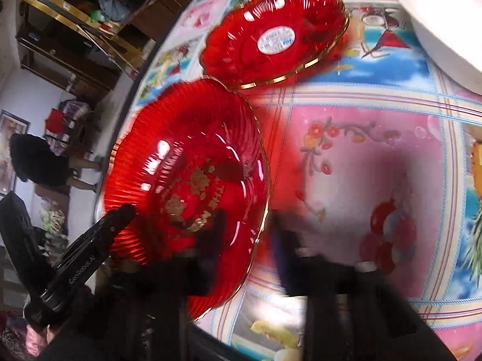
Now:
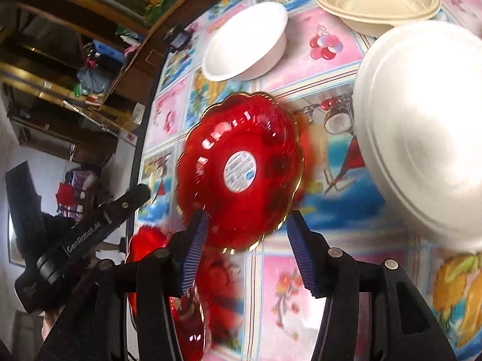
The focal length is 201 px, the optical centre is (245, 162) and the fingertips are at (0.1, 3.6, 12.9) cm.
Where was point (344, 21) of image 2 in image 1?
out of view
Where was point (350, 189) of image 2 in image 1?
[385, 58]
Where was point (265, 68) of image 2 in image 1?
out of view
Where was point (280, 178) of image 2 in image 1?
[318, 43]
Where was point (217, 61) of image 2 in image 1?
out of view
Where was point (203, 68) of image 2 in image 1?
out of view
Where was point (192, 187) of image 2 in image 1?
[223, 49]
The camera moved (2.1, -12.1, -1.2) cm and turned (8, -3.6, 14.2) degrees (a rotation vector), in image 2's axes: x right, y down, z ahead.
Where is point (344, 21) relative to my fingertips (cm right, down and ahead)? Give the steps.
Match in image 1: out of view, so can't triangulate
Estimated depth ≈ 15.0 cm
Right of the camera ≈ 10.3 cm
Down from the camera ≈ -14.6 cm
From the fingertips = (right, down, depth) - fingertips = (10.3, -14.6, 15.0) - (0.1, 3.6, 12.9) = (10.2, -18.2, 2.1) cm
Between the fingers? no
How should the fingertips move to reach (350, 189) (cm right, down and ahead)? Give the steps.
Match in image 1: (385, 58)
Lens distortion: too large to triangulate
Estimated depth ≈ 14.2 cm
Right of the camera ≈ 8.3 cm
Down from the camera ≈ 2.1 cm
From the fingertips = (right, down, depth) - fingertips = (8.3, 2.1, 14.2) - (0.1, 3.6, 12.9) = (8.2, -1.5, 1.3) cm
Between the fingers? no
